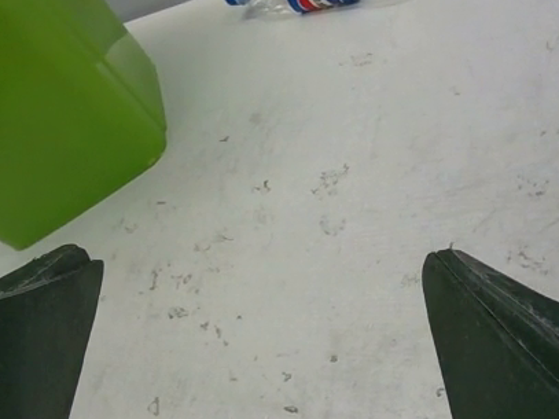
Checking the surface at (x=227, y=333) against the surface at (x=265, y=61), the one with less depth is the surface at (x=227, y=333).
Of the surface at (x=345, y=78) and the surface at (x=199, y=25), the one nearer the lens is the surface at (x=345, y=78).
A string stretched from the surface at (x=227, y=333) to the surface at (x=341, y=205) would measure 13.7 centimeters.
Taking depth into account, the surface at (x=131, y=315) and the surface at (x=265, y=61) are 31.0 centimeters apart.
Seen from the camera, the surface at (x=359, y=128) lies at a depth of 52.8 centimeters.
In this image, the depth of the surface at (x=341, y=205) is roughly 48.9 centimeters.
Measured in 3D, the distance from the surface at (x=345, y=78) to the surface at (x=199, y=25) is 29.4 centimeters.
